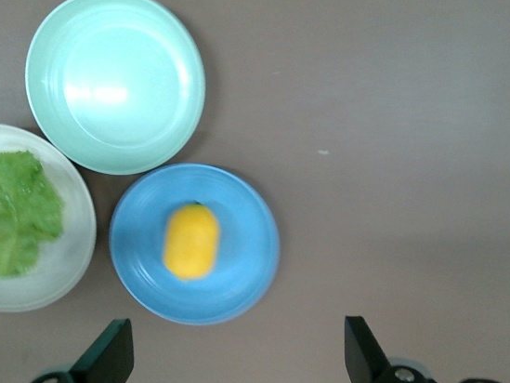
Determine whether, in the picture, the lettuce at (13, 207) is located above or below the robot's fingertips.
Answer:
above
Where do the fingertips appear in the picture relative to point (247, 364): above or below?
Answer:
above
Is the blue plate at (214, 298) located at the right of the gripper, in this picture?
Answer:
nope
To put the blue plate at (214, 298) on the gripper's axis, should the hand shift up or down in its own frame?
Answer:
down
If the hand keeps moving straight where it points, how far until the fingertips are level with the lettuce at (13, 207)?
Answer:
23.5 centimetres
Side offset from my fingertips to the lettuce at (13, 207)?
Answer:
26.2 centimetres left
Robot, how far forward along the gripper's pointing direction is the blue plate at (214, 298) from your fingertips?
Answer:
27.3 centimetres
